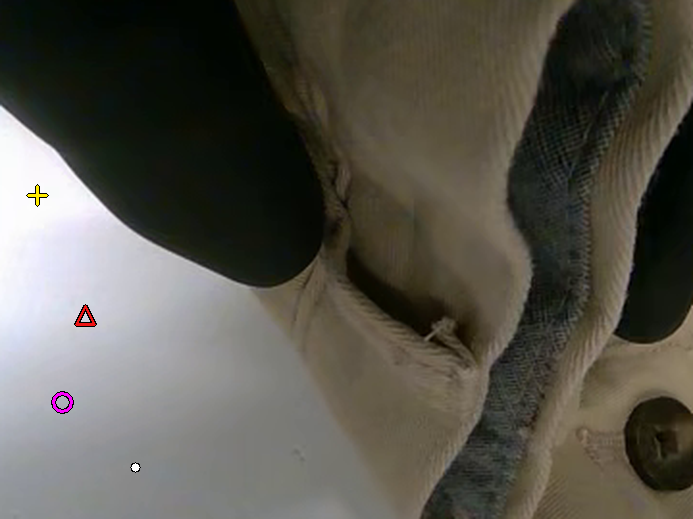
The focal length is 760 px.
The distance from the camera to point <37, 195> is 17.6cm.
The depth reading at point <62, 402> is 16.2cm.
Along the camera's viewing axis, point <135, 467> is 15.9cm out.
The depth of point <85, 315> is 16.8cm.
